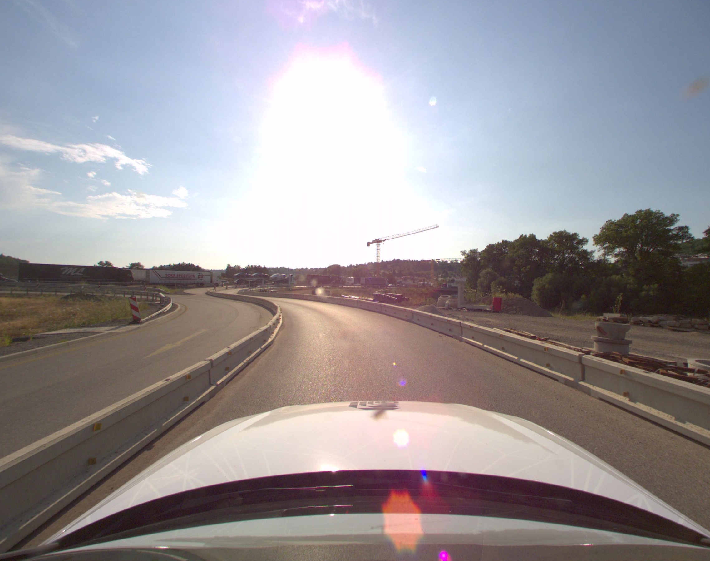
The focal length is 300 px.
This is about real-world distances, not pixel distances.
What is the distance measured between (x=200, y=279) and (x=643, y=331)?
85834 mm

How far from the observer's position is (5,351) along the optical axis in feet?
26.6

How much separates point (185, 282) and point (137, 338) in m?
75.7

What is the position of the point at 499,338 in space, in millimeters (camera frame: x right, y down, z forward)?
(3110, 1214, 6292)

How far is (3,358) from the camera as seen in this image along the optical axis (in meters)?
7.14

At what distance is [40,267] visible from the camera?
5979 cm

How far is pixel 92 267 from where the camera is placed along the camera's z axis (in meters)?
65.1

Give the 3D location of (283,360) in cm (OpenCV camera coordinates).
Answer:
(-149, 167, 649)

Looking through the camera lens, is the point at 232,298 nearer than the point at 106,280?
Yes

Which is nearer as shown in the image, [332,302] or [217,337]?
[217,337]

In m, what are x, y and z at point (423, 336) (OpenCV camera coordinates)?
(2.07, 1.63, 8.83)

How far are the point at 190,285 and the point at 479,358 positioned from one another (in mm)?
81263

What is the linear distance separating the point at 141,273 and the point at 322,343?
8885cm

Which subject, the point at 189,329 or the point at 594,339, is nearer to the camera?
the point at 594,339

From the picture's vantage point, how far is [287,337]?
957cm

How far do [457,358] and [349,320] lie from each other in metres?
7.76

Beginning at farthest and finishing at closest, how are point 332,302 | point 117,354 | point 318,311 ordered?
point 332,302, point 318,311, point 117,354

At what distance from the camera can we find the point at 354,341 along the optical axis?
8.53 metres

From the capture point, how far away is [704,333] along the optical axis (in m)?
9.07

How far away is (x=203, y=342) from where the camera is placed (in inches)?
353

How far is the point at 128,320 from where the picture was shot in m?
15.5

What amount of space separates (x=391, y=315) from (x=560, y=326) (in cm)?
695

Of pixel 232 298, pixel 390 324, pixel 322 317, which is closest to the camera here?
pixel 390 324
